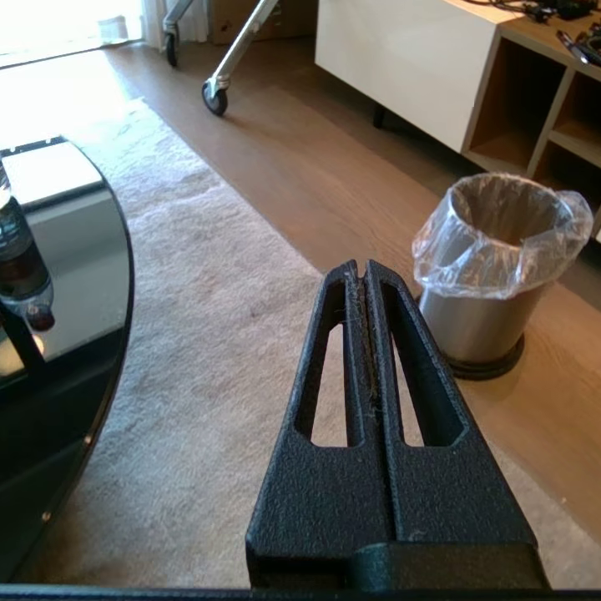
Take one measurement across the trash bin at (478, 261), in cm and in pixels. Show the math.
True span ≈ 21.4 cm
Opposite edges: (422, 229), (539, 297)
Span in the image = sqrt((539 - 422)^2 + (297 - 229)^2) = 135 px
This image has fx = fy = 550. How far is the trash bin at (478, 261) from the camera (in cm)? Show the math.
Distance = focal length * true span / span in the image = 550 * 21.4 / 135 = 87.2 cm
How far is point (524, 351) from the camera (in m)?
1.055
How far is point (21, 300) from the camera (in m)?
0.492
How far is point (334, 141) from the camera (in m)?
1.518
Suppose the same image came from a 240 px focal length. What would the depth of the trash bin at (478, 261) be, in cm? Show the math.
Distance = focal length * true span / span in the image = 240 * 21.4 / 135 = 38.0 cm
